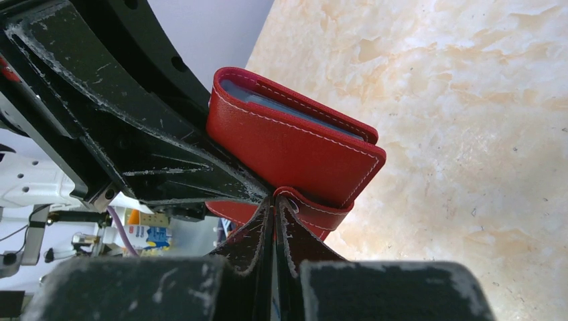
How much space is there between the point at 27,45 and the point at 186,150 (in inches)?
2.55

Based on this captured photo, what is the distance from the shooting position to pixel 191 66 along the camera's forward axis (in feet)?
2.068

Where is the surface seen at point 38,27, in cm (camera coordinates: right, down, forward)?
(-8.3, -4.6, 9.7)

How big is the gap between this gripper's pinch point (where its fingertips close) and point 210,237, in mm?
466

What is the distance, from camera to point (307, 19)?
1.457ft

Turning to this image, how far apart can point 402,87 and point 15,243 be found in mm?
903

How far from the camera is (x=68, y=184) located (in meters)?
0.372

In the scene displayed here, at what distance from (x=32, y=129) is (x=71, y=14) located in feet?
0.178

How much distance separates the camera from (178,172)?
154 mm

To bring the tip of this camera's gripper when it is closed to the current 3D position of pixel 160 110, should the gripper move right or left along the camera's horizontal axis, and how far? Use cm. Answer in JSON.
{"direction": "left", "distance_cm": 5.0}

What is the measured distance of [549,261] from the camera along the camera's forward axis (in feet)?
0.546

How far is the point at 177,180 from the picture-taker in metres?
0.159

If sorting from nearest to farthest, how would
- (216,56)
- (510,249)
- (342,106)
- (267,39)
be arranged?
(510,249), (342,106), (267,39), (216,56)

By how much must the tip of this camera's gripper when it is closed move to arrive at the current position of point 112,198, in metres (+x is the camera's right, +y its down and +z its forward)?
(-0.091, 0.000, 0.010)

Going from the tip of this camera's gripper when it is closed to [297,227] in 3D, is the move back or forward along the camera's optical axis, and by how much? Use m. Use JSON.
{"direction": "back", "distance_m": 0.048}

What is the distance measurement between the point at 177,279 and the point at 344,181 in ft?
0.335

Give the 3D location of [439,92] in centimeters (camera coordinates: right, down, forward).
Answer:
(13.1, -5.9, 24.3)

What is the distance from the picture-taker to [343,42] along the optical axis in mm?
360

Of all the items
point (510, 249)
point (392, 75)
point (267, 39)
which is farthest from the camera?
point (267, 39)

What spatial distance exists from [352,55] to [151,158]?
0.276 metres

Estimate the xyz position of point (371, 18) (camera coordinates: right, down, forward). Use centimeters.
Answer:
(10.0, -16.5, 32.8)

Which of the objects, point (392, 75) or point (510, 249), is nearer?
point (510, 249)

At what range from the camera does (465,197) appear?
0.210 m

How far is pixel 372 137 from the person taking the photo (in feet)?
0.406

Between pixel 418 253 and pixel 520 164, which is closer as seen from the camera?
pixel 520 164

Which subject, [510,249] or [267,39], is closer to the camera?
[510,249]

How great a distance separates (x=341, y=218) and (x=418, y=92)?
0.174 meters
